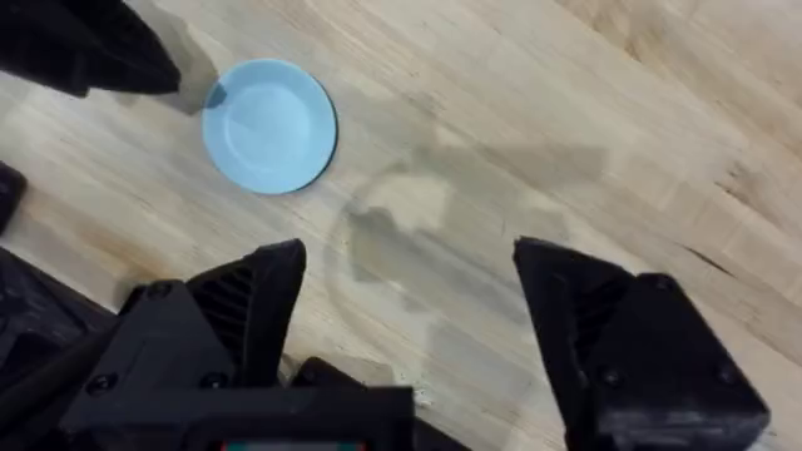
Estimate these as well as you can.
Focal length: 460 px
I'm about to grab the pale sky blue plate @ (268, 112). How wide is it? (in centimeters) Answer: 11.5 centimeters
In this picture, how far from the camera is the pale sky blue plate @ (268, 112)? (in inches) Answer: 15.5 inches
